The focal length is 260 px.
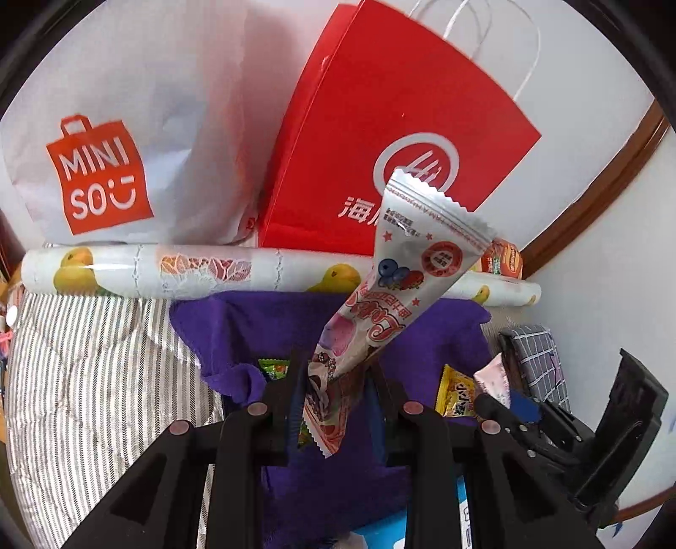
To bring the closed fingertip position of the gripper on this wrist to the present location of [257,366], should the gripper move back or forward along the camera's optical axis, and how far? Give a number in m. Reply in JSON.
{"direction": "forward", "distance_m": 0.068}

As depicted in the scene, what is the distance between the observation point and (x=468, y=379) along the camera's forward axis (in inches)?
10.37

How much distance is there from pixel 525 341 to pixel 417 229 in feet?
1.472

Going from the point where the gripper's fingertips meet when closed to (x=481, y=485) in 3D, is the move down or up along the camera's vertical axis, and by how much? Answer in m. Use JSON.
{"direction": "down", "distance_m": 0.017}

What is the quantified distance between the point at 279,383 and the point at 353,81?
0.183 meters

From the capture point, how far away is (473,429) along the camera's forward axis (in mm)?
67

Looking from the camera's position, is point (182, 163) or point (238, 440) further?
point (182, 163)

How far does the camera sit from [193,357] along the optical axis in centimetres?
19.7

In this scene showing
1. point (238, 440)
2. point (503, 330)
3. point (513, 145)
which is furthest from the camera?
point (503, 330)

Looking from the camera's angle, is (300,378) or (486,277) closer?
(300,378)

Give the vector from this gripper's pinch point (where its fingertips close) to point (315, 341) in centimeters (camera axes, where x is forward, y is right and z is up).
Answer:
(11.6, -1.6, -1.1)

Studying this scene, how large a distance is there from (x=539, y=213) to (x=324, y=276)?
22.81 inches

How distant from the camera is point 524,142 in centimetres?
17.5

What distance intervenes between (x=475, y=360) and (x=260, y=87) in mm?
424

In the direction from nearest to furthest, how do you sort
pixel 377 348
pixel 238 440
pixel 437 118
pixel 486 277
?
pixel 238 440
pixel 377 348
pixel 437 118
pixel 486 277

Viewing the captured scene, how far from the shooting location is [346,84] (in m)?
0.132

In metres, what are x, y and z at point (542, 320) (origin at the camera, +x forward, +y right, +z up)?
(0.549, 0.588, -0.077)

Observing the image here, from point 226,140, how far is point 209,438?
0.185 m

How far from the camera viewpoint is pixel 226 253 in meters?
0.197

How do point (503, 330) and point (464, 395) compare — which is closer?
point (464, 395)

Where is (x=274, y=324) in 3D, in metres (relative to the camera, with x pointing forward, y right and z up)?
(0.229, -0.052, -0.028)

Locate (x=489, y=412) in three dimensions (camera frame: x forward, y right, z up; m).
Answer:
(0.156, 0.119, -0.091)

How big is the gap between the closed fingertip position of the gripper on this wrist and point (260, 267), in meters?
0.112

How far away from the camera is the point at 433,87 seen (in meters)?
0.134

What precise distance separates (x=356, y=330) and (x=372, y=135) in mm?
159

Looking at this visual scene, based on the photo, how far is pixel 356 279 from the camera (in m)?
0.244

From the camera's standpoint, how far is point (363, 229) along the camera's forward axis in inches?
10.55
